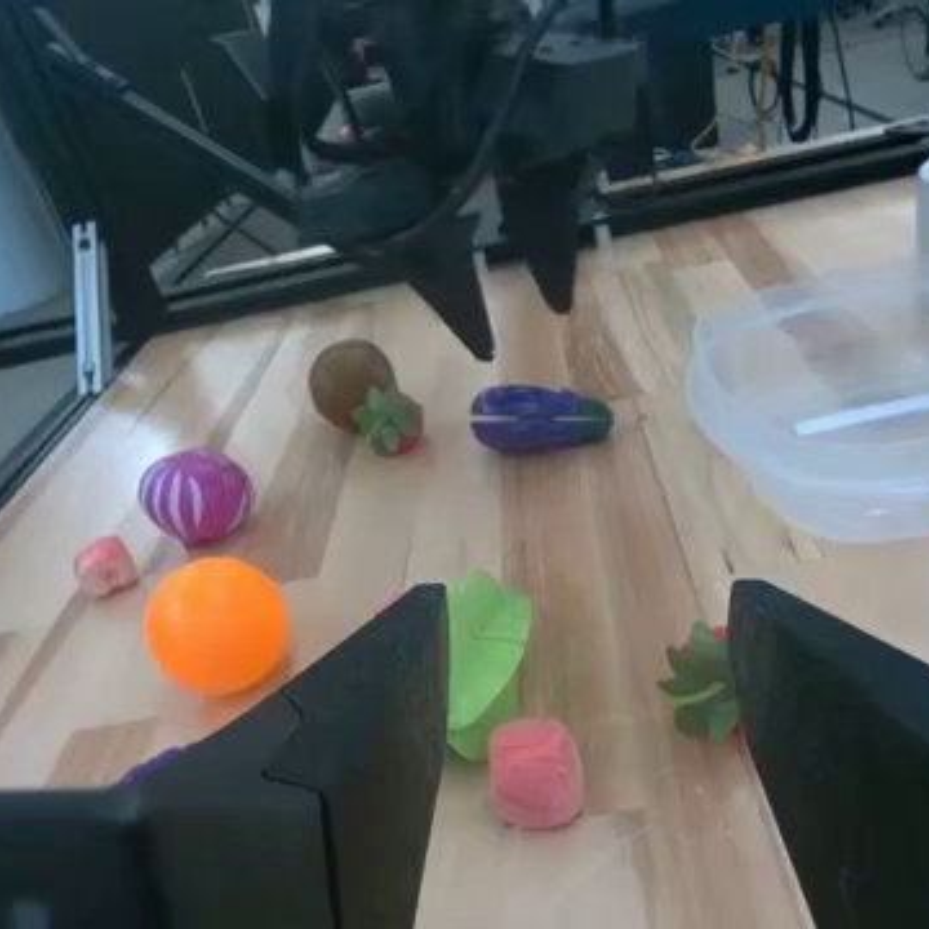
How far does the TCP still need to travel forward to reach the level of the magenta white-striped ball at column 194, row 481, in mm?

284

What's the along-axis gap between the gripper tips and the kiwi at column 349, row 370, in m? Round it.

0.38

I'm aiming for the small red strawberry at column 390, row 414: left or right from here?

left

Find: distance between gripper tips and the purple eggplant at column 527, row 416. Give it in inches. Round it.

13

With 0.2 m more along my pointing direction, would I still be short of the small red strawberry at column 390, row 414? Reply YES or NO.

YES

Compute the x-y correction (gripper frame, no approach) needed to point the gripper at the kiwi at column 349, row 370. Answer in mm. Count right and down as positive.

(-106, 61)

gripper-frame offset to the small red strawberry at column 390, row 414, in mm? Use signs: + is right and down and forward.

(-78, 77, 345)

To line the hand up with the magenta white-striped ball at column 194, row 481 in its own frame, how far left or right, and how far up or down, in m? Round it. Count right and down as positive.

(-0.17, 0.09)

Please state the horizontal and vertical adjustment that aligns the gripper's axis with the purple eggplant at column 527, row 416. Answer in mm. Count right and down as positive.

(-3, 70)

